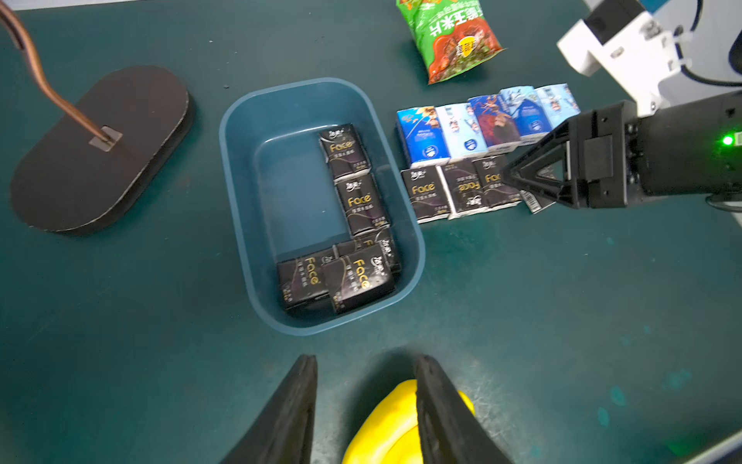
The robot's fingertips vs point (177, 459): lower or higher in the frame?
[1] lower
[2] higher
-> 2
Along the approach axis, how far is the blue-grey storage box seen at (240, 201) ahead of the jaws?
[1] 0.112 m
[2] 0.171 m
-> 2
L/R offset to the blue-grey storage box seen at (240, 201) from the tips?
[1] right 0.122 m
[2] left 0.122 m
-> 2
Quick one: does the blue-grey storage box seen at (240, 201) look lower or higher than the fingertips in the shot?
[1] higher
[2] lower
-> 1
